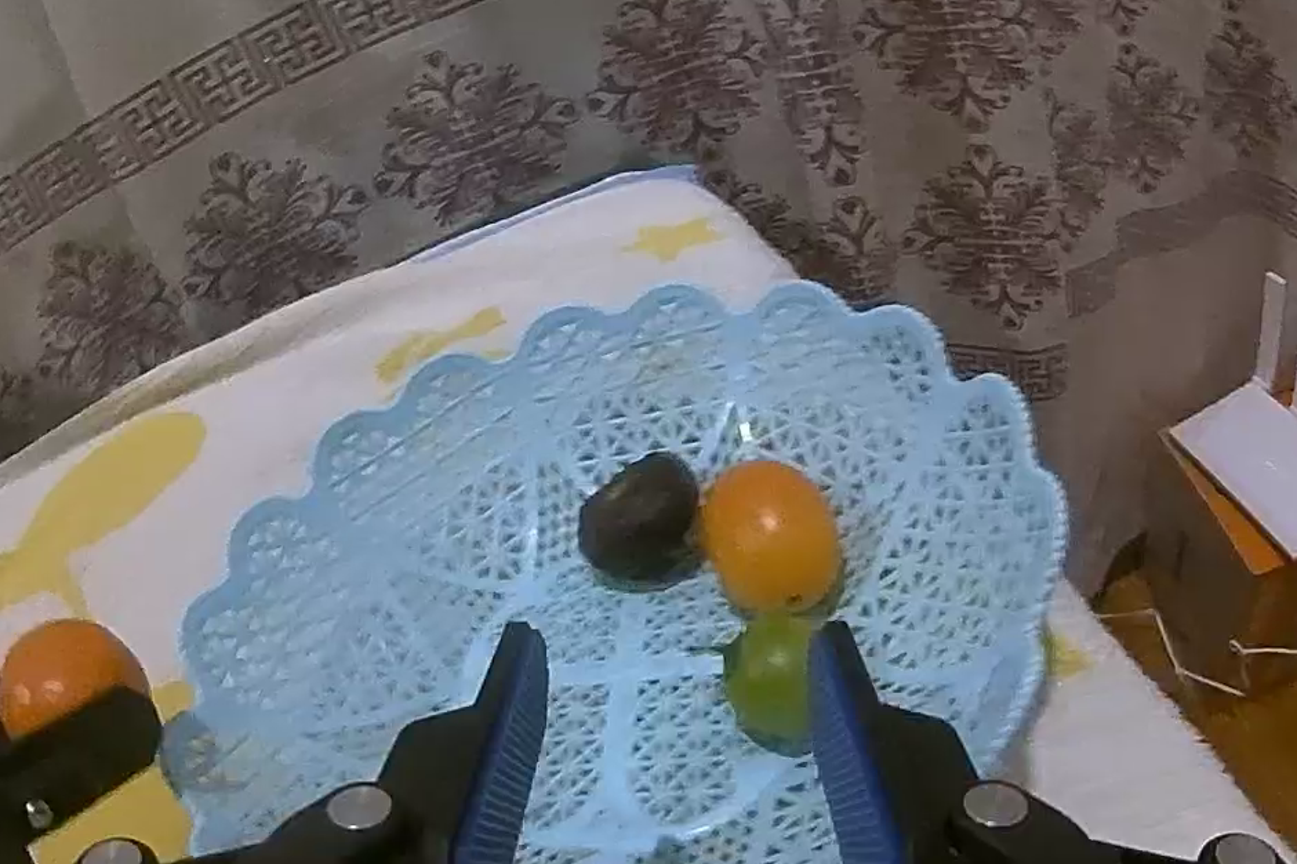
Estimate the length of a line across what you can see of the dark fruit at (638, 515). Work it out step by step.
Physical size ≈ 3.9 cm
Opposite edges: (638, 458), (638, 591)
Apparent size = 591 - 458 = 133 px
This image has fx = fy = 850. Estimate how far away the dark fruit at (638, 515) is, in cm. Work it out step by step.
Distance from the camera = focal length × physical size / apparent size = 850 × 3.9 / 133 = 24.9 cm
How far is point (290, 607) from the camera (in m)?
0.22
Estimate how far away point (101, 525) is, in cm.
39.2
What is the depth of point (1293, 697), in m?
0.76
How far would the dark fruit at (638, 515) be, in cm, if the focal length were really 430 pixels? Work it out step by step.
Distance from the camera = focal length × physical size / apparent size = 430 × 3.9 / 133 = 12.6 cm
